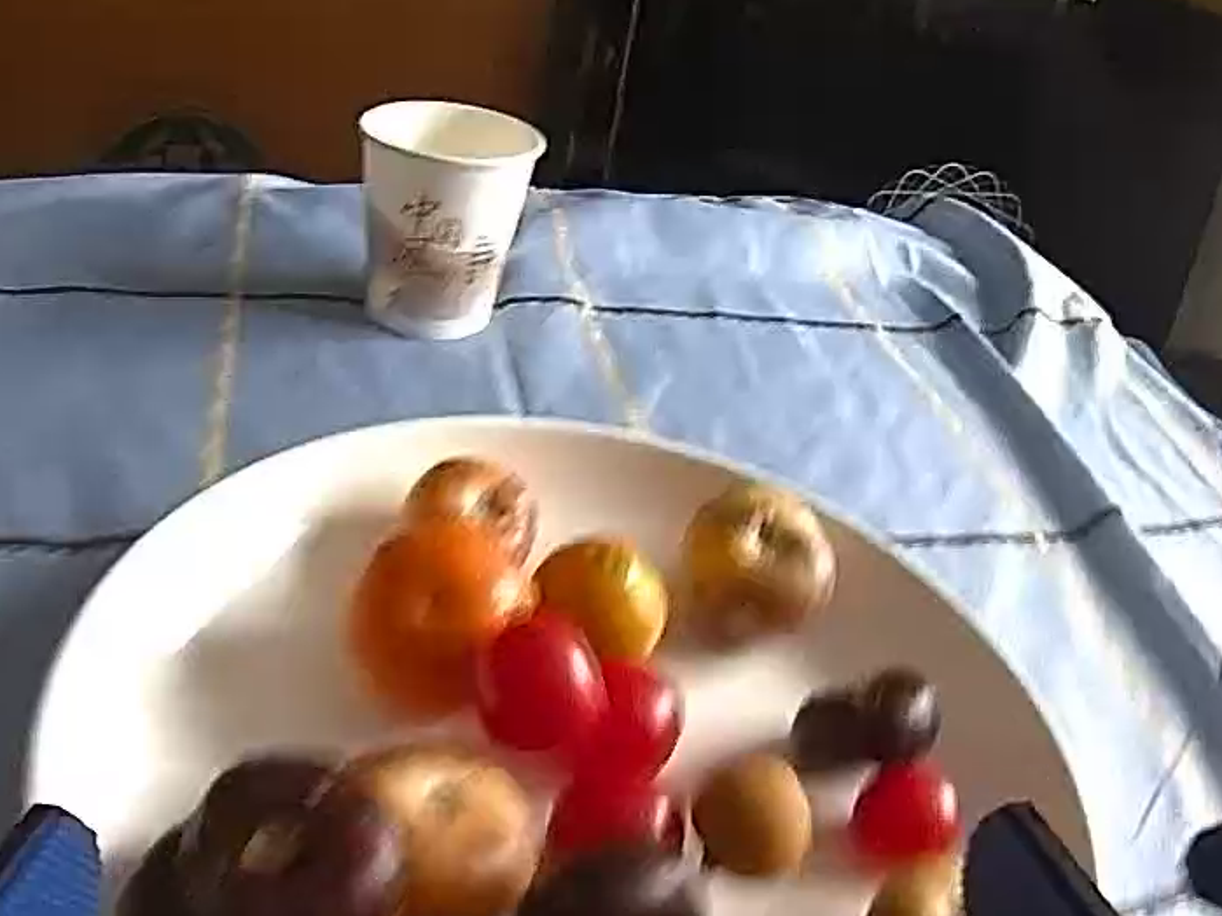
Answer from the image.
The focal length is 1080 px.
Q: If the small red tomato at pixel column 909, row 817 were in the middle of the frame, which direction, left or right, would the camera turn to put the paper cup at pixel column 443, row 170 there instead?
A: left
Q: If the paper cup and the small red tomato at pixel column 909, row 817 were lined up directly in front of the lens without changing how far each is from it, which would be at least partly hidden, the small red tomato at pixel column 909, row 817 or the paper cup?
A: the paper cup
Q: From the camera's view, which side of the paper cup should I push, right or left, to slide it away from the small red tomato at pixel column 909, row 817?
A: right
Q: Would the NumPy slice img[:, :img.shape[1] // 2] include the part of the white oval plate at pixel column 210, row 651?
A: yes
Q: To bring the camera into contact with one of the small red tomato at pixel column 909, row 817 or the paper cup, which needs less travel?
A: the small red tomato
